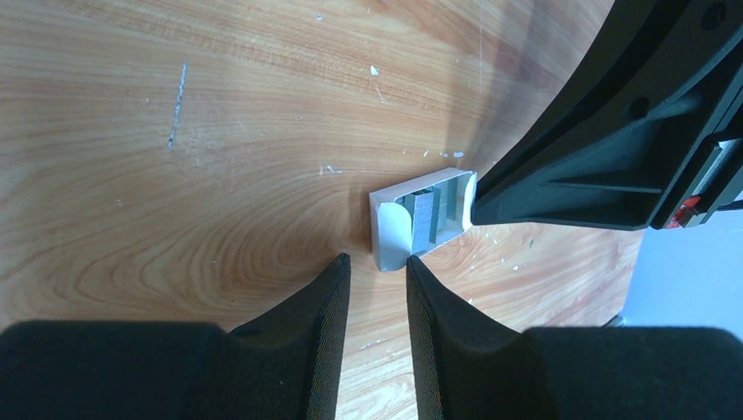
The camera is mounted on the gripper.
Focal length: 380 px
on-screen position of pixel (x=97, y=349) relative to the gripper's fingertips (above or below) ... below
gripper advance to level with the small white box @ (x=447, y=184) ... 0.039 meters
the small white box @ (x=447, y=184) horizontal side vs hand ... right
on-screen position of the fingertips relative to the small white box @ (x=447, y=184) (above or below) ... below
